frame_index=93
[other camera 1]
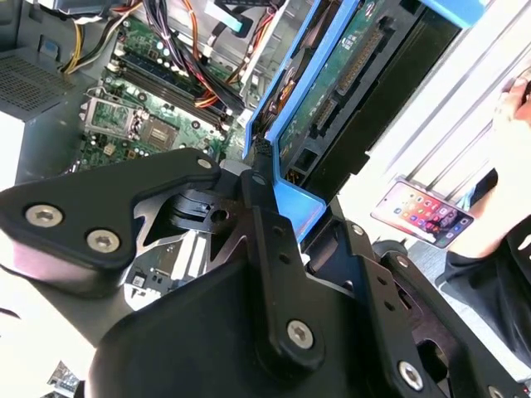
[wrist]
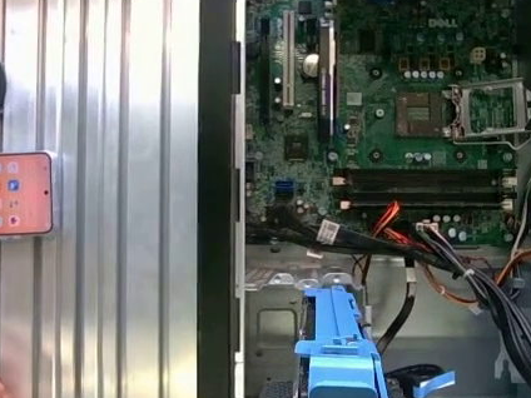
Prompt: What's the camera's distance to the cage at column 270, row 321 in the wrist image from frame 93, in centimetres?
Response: 45.5

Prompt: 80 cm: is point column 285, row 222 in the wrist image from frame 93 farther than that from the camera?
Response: nope

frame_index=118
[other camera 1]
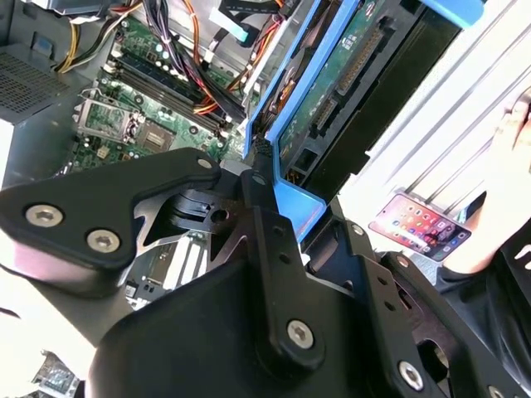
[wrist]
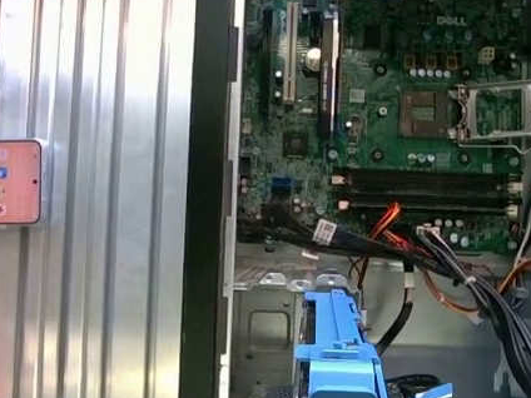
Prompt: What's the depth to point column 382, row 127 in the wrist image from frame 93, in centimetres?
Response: 44.2

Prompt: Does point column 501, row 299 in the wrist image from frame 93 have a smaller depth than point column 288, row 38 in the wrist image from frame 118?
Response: yep

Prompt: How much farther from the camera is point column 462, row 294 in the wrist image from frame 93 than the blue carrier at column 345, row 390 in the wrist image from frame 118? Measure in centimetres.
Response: 32.6

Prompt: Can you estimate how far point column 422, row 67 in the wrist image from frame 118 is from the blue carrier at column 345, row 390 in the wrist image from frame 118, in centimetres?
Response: 36.7

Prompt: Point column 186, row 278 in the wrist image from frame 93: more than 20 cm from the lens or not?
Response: yep

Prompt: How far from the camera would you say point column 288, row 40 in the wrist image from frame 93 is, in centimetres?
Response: 44.3

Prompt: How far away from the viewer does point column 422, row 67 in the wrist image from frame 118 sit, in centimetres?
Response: 42.5

